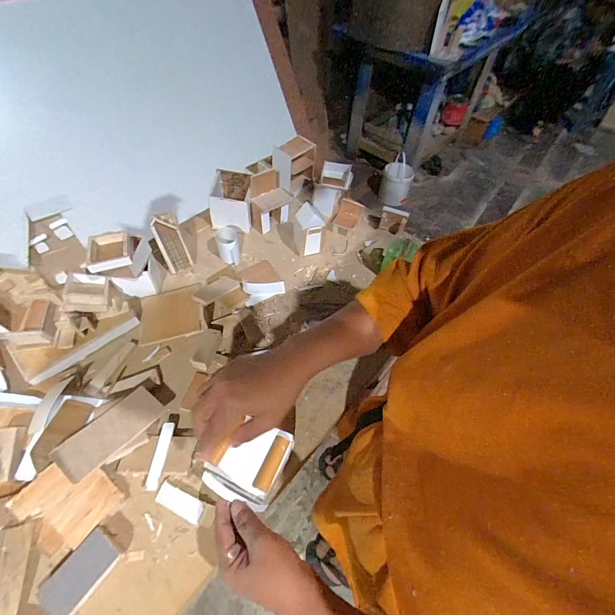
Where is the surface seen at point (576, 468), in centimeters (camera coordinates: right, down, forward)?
(14.8, 8.8, 17.6)

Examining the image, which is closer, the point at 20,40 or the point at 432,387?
the point at 432,387

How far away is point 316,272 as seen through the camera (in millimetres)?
642

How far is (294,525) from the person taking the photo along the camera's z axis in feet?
3.47

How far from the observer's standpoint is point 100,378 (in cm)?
49.5

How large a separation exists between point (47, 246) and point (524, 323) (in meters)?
0.63

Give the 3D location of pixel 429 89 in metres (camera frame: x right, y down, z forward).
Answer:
(0.657, -1.172, 1.727)

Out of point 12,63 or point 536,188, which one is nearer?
point 12,63

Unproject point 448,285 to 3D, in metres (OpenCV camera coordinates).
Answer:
(0.151, -0.023, 0.344)

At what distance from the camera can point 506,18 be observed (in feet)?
5.62

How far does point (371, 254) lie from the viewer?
0.67m

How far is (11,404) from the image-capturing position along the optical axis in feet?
1.47

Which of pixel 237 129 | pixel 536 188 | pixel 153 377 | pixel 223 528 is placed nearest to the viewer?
pixel 223 528

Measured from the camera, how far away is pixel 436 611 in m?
0.22

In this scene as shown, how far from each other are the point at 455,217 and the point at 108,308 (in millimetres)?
1899

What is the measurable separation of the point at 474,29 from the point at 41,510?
226.6cm

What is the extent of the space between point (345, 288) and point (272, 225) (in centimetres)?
22.7

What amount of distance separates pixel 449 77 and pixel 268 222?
5.566ft

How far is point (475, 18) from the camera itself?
1.57 meters

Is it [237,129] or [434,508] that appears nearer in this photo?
[434,508]

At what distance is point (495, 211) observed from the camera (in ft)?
6.81

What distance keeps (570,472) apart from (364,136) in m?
2.54

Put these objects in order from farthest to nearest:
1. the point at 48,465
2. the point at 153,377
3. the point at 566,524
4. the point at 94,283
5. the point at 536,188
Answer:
the point at 536,188 > the point at 94,283 > the point at 153,377 > the point at 48,465 > the point at 566,524
